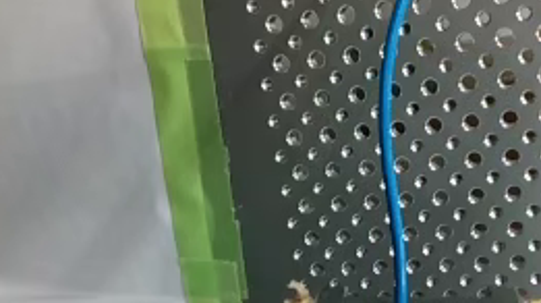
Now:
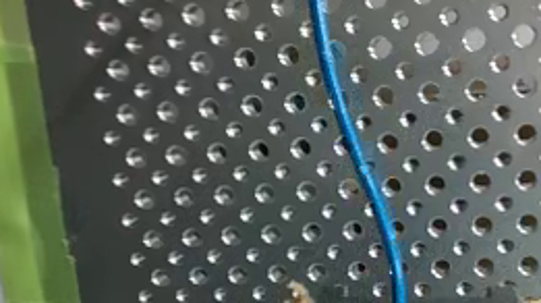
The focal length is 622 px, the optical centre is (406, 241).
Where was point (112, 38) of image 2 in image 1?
[277, 36]
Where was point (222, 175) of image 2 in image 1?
[367, 152]
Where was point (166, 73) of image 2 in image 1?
[322, 65]
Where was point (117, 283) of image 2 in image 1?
[274, 243]
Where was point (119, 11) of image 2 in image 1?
[282, 13]
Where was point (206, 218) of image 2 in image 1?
[350, 188]
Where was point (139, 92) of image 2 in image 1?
[298, 82]
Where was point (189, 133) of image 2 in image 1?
[339, 115]
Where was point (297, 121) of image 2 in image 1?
[431, 102]
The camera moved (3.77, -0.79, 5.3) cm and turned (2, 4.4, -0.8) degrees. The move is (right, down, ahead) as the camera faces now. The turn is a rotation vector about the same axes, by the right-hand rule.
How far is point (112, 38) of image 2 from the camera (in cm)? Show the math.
Same point in image 1: (277, 36)
Lens distortion: small
Corrected for the turn = (277, 36) rotated by (-2, -4.4, 0.8) degrees = (231, 54)
Parallax in x = 231 - 112 = 119 px
Pixels from centre = 231 - 406 = -175 px
Depth = (focal length · move right - pixels from centre · move ahead) / parallax = (622 · 3.77 - (-175) · 5.3) / 119 = (2344.94 - (-927.5)) / 119 = 3272.44 / 119 = 27.5 cm
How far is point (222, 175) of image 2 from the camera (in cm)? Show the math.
Same point in image 1: (367, 152)
Lens distortion: small
Corrected for the turn = (367, 152) rotated by (-2, -4.4, 0.8) degrees = (320, 173)
Parallax in x = 320 - 222 = 98 px
Pixels from centre = 320 - 406 = -86 px
Depth = (focal length · move right - pixels from centre · move ahead) / parallax = (622 · 3.77 - (-86) · 5.3) / 98 = (2344.94 - (-455.8)) / 98 = 2800.74 / 98 = 28.6 cm
